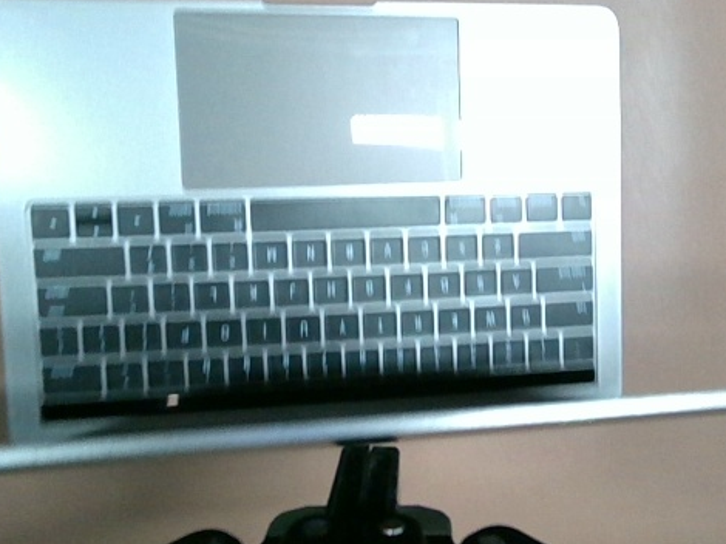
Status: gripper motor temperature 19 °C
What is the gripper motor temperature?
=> 19 °C
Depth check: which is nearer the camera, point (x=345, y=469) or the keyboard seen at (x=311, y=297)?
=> point (x=345, y=469)
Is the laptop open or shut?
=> Open
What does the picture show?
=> A silver laptop with black keys on a brownish surface, seen upside down from above, with part of a black gripper at the bottom edge.
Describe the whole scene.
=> An open silver laptop rests on a plain brownish surface, with its trackpad toward the top of the view and its black keys below. Bright light glares off the metal and reflects on the trackpad. The thin edge of the screen crosses the lower part of the view, and a black gripper pokes in from the bottom.
